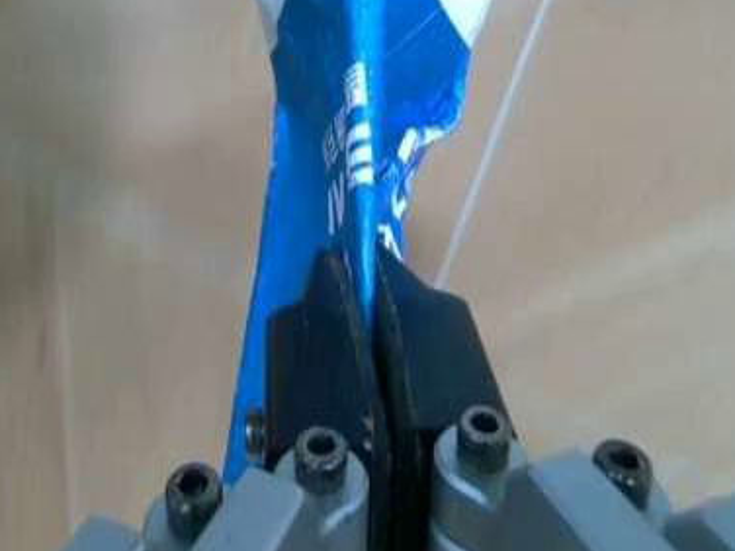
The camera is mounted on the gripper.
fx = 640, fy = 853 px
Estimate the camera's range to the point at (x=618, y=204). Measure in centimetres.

The depth is 30 centimetres.

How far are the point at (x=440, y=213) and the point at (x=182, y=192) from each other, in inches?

Approximately 5 inches.

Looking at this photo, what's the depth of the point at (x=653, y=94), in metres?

Depth: 0.33 metres.

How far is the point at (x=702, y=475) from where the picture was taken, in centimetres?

24 centimetres.

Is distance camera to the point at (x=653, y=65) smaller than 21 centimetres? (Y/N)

N

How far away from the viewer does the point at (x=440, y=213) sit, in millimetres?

About 305 millimetres.

